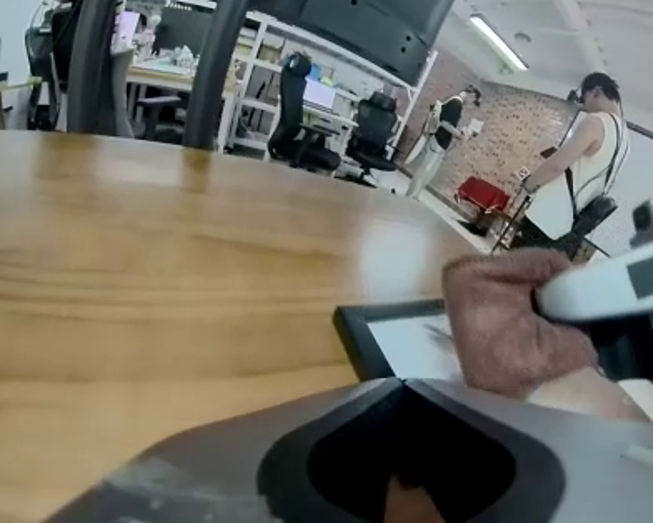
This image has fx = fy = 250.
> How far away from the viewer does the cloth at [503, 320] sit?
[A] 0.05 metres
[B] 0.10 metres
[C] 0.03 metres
B
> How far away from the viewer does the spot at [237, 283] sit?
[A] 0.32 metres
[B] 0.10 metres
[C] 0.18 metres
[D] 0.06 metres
C
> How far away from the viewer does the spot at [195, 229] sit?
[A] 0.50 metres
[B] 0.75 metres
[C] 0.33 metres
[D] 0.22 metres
D
